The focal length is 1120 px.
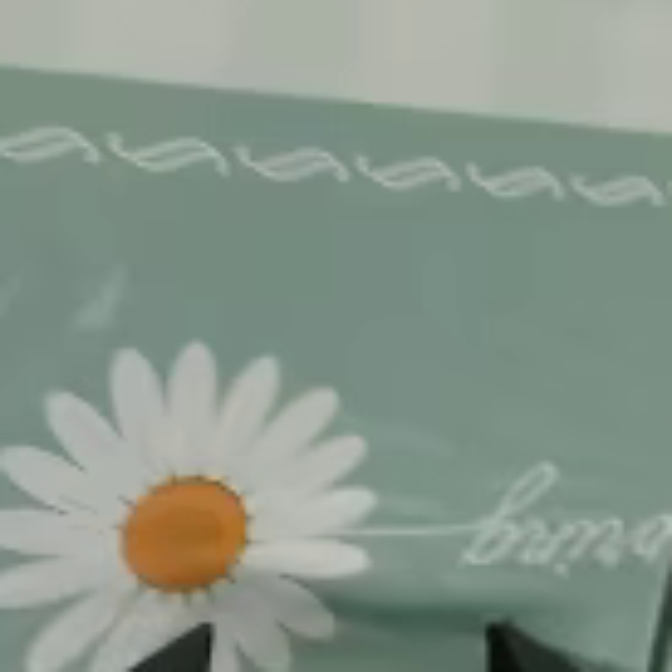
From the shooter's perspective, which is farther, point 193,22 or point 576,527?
point 576,527

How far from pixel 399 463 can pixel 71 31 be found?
159mm

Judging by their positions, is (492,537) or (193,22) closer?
(193,22)

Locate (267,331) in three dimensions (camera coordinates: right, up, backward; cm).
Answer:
(-2.0, 0.1, -33.3)

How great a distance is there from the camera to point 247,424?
337mm

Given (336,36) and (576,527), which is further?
(576,527)

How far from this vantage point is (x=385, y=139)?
33.3 cm

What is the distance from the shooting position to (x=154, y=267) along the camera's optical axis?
318 millimetres

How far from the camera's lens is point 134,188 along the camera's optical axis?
31.2 centimetres

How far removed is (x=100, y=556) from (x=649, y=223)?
0.664 ft

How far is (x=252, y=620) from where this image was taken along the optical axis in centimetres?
35.2

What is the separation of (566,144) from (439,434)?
0.320ft

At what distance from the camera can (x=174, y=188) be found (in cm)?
31.6

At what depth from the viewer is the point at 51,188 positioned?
30.5cm

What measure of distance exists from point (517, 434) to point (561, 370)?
2.5 cm

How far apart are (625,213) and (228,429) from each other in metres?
0.144

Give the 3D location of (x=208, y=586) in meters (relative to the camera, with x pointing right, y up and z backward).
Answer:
(-0.040, -0.078, -0.344)

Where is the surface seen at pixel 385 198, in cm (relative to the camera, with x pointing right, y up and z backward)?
(1.4, 4.0, -33.6)

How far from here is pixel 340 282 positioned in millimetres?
337

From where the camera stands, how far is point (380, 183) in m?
0.335

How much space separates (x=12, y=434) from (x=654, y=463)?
0.215m
